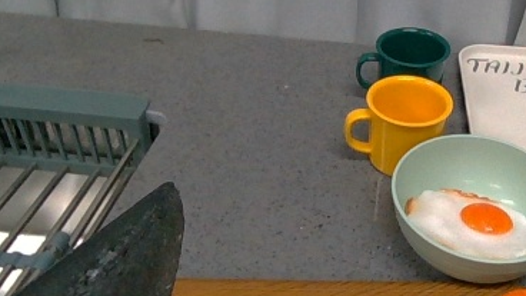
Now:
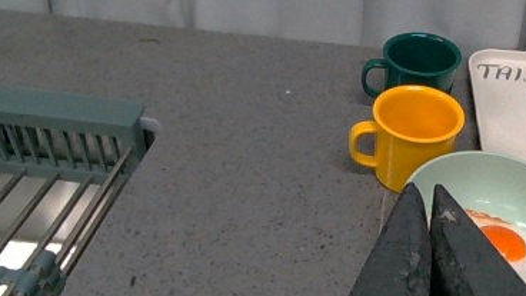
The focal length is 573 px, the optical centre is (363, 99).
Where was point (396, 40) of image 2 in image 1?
[388, 35]
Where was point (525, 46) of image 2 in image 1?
[512, 41]
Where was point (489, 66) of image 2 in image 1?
[478, 60]
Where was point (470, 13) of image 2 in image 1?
[459, 10]
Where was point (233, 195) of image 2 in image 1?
[236, 180]
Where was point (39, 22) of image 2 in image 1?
[47, 24]
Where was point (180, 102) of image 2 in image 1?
[184, 97]
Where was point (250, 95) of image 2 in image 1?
[250, 89]
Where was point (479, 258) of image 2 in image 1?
on the gripper
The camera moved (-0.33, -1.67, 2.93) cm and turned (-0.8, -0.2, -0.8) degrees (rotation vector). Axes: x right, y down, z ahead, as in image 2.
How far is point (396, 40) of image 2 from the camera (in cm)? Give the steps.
Match in image 1: (388, 35)
Lens distortion: small
Without the rotation = (388, 35) rotated by (0.8, 0.2, 0.8) degrees = (391, 27)
Disparity in y = 27 - 40 = -13 px
Pixels from centre = 27 - 99 = -72 px
Depth = (focal length * move down - pixels from centre * move ahead) / disparity = (573 * (-1.67) - (-72) * 2.93) / (-13) = (-956.91 - (-210.96)) / (-13) = -745.95 / (-13) = 57.4 cm
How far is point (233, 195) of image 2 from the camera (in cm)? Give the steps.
Match in image 1: (236, 180)
Lens distortion: small
Without the rotation = (236, 180) rotated by (0.8, 0.2, 0.8) degrees = (237, 170)
Disparity in y = 170 - 195 = -25 px
Pixels from centre = 170 - 99 = 71 px
Depth = (focal length * move down - pixels from centre * move ahead) / disparity = (573 * (-1.67) - 71 * 2.93) / (-25) = (-956.91 - 208.03) / (-25) = -1164.94 / (-25) = 46.6 cm
